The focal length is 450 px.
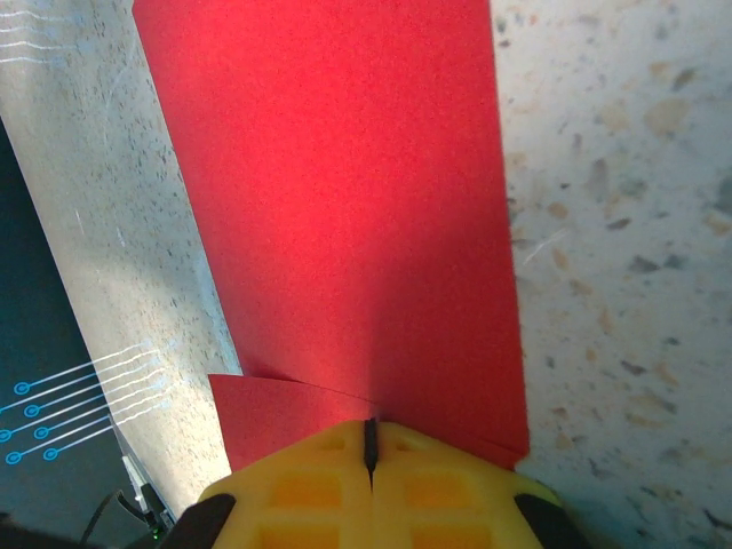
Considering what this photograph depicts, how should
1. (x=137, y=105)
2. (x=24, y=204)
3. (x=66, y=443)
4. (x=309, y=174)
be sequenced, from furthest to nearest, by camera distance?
(x=66, y=443), (x=24, y=204), (x=137, y=105), (x=309, y=174)

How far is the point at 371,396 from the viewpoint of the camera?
93mm

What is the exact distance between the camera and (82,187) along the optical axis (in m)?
0.271

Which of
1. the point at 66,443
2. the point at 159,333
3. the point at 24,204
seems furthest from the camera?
the point at 66,443

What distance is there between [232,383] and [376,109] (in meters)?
0.115

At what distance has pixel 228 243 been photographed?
124 mm

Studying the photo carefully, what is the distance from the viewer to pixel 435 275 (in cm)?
6.8

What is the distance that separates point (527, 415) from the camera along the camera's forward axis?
0.063m

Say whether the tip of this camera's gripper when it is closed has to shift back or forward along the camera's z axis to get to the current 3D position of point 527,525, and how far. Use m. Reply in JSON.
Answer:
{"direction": "back", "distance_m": 0.039}

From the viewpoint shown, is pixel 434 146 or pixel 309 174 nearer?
pixel 434 146

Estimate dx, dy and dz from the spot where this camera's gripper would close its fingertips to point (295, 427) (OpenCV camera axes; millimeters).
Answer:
(-22, 7, 32)

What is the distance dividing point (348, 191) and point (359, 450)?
0.145ft

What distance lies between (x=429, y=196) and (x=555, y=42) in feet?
0.081

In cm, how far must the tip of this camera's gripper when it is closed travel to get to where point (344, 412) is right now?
1.2

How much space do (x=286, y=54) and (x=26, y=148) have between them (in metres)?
0.492

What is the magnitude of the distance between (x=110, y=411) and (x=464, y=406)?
28.86 inches

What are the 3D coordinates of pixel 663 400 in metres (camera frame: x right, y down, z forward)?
(0.032, 0.013, 0.048)

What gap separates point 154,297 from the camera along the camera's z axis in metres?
0.216

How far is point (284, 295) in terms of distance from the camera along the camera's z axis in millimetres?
108

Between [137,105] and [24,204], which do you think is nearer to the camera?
[137,105]

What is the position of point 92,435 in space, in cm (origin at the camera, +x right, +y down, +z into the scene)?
(-42.4, 24.0, 68.2)

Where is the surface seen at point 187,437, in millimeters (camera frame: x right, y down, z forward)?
(-107, 94, 264)

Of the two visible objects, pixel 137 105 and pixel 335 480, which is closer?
pixel 335 480

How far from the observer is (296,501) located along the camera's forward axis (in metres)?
0.070

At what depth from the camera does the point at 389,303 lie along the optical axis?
3.09 inches

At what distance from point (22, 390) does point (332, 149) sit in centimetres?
75.2

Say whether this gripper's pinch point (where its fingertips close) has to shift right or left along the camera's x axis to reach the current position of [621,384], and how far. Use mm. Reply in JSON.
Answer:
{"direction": "right", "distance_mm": 28}
